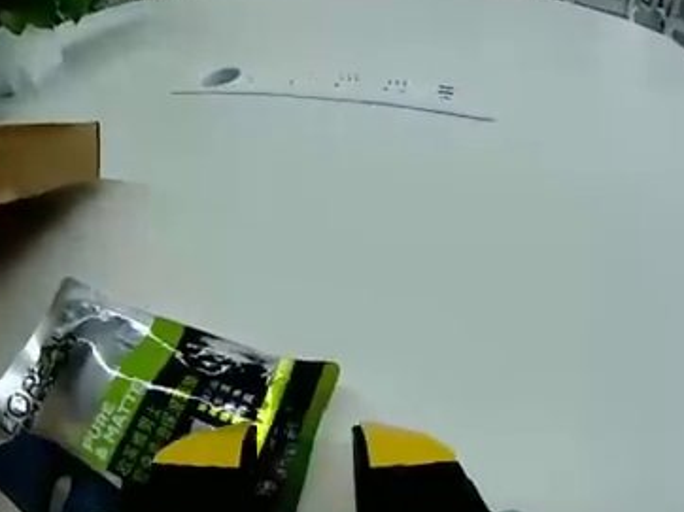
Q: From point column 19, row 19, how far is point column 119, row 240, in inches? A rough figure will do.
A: 19
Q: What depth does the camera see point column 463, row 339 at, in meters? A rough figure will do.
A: 0.16
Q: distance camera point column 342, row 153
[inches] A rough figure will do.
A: 10
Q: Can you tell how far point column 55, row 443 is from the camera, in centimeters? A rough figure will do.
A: 13
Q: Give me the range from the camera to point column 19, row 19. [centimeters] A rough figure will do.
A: 36
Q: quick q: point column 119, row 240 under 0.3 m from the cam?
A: yes
